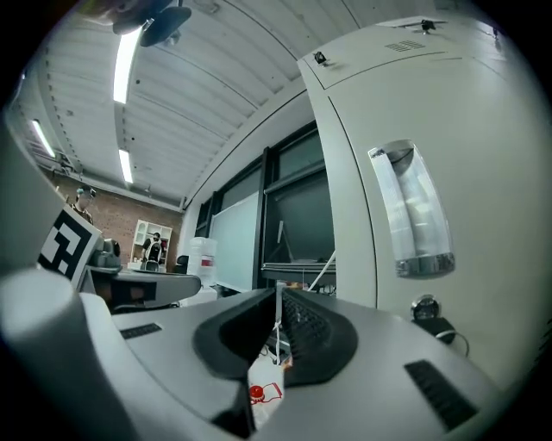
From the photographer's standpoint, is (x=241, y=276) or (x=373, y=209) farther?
(x=241, y=276)

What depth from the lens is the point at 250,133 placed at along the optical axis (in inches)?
57.75

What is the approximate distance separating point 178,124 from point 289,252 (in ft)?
7.807

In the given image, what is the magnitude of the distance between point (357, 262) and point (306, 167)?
111.0cm

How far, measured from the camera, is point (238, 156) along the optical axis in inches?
69.22

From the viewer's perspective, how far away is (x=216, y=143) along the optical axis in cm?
183.7

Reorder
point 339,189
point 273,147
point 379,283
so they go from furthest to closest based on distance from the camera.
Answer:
1. point 273,147
2. point 339,189
3. point 379,283

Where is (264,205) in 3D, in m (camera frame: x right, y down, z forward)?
(-0.134, -0.178, 1.322)

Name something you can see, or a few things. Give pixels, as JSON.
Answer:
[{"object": "closed locker door", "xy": [484, 214]}, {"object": "keyed lock", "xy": [423, 309]}, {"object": "handle", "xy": [412, 211]}]

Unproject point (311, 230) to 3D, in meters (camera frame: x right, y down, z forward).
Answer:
(0.290, 0.065, 1.074)

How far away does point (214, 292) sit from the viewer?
1.033 m

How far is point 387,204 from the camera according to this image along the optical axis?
0.265 feet

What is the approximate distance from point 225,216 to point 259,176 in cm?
88.5

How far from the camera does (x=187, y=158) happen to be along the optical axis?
2060 millimetres

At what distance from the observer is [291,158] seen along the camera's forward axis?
4.791ft

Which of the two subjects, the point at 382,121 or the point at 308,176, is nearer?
the point at 382,121

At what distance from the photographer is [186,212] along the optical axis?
3.324 m

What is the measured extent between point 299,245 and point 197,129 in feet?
7.182
